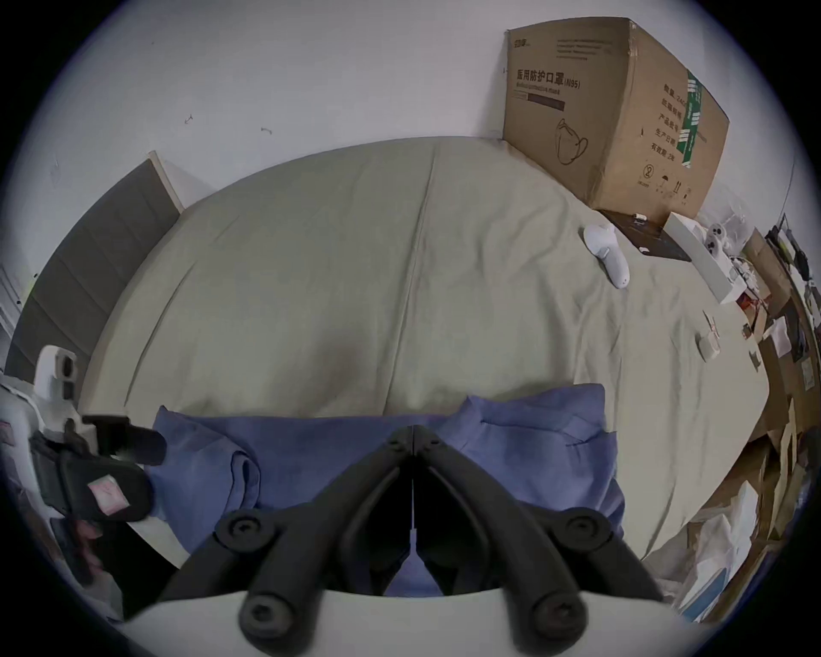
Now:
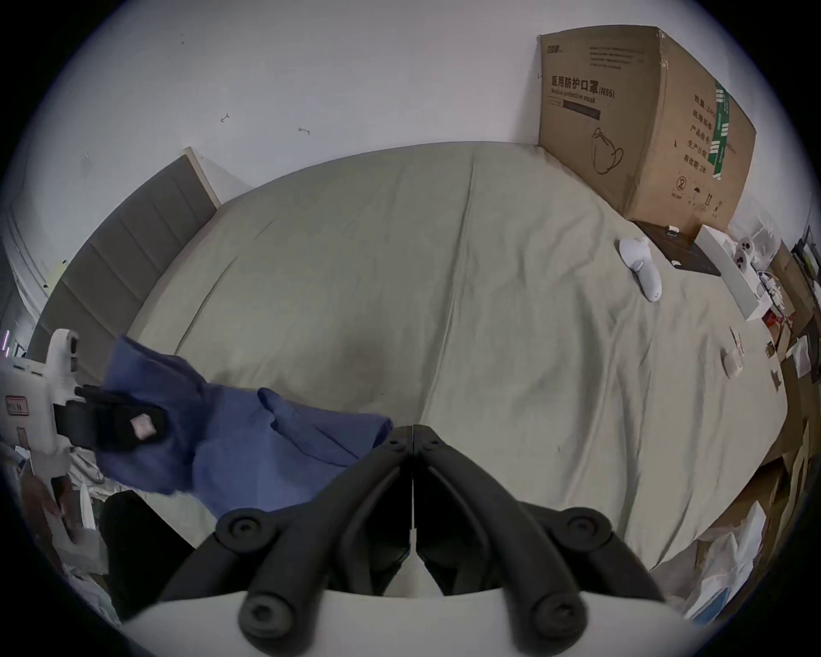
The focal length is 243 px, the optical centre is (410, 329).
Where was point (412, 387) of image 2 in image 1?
[367, 388]
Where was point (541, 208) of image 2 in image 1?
[501, 199]
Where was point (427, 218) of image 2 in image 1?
[384, 213]
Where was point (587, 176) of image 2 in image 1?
[551, 167]
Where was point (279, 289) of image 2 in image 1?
[235, 293]
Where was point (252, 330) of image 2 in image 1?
[210, 337]
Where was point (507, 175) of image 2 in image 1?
[468, 168]
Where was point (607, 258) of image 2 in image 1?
[571, 246]
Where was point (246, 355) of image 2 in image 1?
[204, 363]
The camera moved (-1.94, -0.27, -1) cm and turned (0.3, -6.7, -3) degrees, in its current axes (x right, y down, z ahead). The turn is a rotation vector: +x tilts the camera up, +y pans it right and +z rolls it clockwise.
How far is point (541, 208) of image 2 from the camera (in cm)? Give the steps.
In image 1: (501, 199)
Lens distortion: too large to triangulate
Estimated depth: about 39.4 cm
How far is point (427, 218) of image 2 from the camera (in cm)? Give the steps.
In image 1: (384, 213)
Lens distortion: small
Without the rotation = (384, 213) rotated by (-0.3, 6.7, 3) degrees = (419, 215)
Parallax in x = 419 - 427 = -8 px, too small to triangulate
Estimated depth: about 40.5 cm
